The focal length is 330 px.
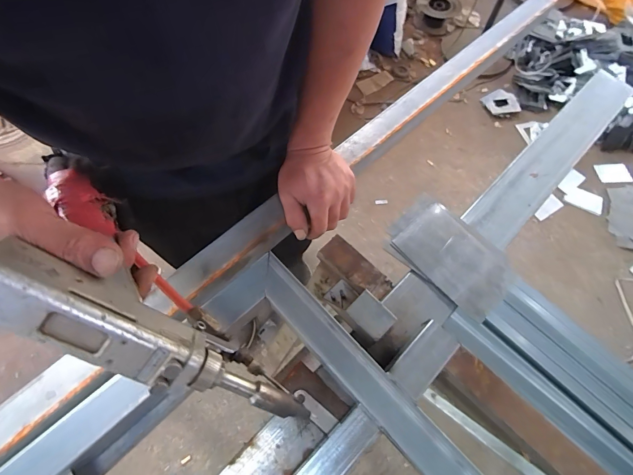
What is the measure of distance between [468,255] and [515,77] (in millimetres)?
1830

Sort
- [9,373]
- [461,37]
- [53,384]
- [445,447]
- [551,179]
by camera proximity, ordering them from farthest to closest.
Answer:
[461,37]
[9,373]
[551,179]
[53,384]
[445,447]

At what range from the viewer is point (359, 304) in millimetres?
406

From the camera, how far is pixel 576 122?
60.6cm

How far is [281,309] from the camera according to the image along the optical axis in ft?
1.22

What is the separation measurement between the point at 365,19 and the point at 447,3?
81.57 inches

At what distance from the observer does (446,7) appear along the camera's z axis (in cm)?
192.7

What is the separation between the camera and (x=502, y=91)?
181.3cm

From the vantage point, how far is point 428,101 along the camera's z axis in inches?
22.22

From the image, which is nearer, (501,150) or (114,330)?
(114,330)

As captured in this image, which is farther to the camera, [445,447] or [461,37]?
[461,37]

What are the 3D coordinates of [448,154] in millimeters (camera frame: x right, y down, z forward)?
(643, -401, 1616)

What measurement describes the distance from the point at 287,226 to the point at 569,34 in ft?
7.68

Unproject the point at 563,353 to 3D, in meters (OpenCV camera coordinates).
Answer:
(0.830, 0.390, 1.116)

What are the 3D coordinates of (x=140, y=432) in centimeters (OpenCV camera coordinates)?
(-19.0, 21.0, 36.0)

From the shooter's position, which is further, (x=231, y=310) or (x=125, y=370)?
(x=231, y=310)

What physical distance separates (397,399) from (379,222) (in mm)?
1103

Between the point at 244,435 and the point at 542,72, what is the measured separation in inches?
85.37

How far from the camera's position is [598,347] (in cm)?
113.8

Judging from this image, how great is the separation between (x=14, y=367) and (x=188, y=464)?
25.87 inches

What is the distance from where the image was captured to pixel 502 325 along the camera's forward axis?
1.15 metres

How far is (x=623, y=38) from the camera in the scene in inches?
72.54

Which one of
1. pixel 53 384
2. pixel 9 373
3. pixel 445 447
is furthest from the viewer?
pixel 9 373
